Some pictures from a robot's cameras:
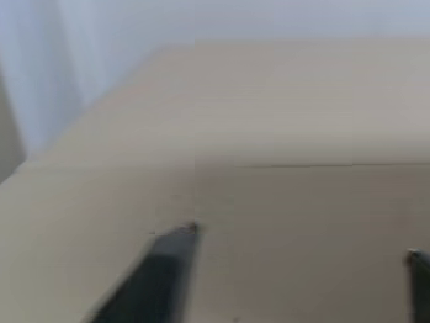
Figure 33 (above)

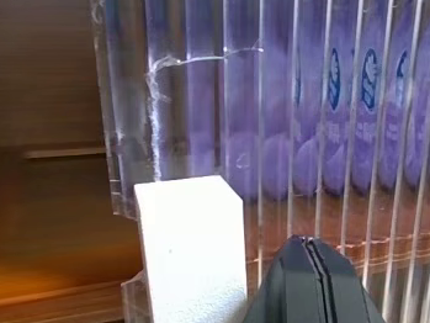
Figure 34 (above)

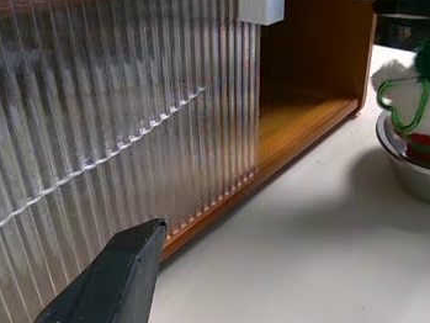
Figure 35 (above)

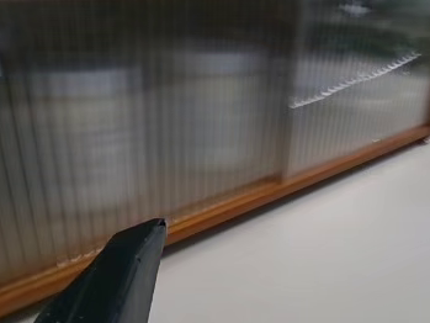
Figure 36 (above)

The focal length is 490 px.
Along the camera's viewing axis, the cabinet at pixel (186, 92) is 0.292 m out.
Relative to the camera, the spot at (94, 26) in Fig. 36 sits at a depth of 0.244 m.
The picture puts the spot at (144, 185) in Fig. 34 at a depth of 0.095 m.
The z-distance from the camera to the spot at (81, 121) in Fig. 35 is 0.228 m.
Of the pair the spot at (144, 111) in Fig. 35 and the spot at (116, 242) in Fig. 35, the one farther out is the spot at (144, 111) in Fig. 35.
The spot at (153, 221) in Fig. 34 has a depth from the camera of 0.090 m.
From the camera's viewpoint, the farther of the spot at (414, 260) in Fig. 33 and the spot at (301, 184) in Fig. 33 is the spot at (301, 184) in Fig. 33.
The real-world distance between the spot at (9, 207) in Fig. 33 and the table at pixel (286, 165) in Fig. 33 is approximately 0.190 m.
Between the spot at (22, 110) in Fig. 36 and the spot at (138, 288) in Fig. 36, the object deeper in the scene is the spot at (22, 110) in Fig. 36.
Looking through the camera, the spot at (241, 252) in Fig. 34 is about 0.086 m away.
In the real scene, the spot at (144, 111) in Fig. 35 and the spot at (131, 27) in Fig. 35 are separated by 0.041 m, point to point.
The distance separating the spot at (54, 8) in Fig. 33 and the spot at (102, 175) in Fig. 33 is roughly 0.490 m.
